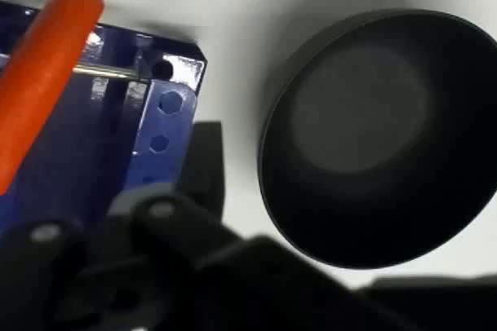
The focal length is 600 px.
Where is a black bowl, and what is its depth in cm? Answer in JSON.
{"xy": [361, 108], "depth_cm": 35.2}
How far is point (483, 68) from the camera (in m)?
0.323
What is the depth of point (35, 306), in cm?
8.5
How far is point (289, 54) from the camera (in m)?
0.327
